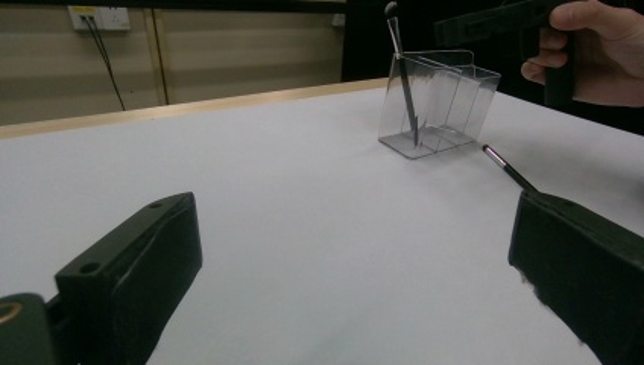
**Question:** Estimate depth: pixel (491,136). [mm]
**Answer:** About 443 millimetres.

**Question:** How far back from the lens is pixel (330,311) in mm?
**Answer:** About 191 millimetres.

**Question:** Of pixel (442,279) and pixel (381,206), which is a longer way from the camera?
**Answer:** Pixel (381,206).

